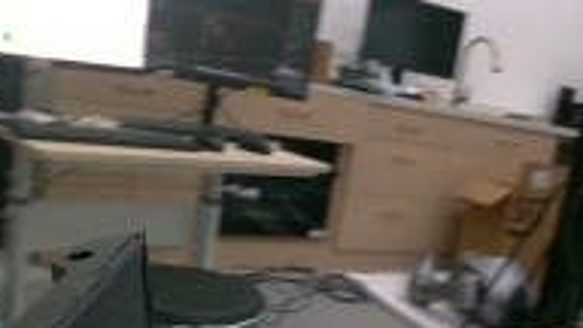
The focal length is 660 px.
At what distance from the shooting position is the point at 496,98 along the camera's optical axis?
12.872 feet

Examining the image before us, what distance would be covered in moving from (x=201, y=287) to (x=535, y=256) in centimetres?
214.4

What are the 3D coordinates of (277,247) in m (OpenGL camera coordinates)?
(-0.057, -0.381, -2.962)

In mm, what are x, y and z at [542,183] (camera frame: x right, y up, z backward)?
(1202, -95, -3093)

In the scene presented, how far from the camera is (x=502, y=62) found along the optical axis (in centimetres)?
391.1

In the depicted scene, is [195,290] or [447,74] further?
[447,74]

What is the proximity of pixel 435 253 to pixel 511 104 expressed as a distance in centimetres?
118.2

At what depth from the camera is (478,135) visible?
335.8 cm

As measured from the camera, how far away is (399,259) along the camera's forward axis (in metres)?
3.261

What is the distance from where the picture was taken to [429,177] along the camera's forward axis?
3246mm

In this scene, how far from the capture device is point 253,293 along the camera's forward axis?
4.385 ft

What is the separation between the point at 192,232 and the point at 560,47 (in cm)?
293.5

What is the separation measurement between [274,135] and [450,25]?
1.361m

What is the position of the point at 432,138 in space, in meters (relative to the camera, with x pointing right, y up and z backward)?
(0.694, 0.121, -3.215)

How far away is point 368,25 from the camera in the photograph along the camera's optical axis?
334.5cm

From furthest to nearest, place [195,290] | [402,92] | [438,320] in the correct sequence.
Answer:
[402,92]
[438,320]
[195,290]

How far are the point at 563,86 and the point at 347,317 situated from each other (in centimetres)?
247.1

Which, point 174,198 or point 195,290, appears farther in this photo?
point 174,198

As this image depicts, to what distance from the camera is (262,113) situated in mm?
2727

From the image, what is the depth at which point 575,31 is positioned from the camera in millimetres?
4107

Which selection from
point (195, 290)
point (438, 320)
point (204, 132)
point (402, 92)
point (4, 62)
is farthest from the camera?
point (402, 92)

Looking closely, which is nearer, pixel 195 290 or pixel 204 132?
pixel 195 290

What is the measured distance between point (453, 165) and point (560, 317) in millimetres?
1877
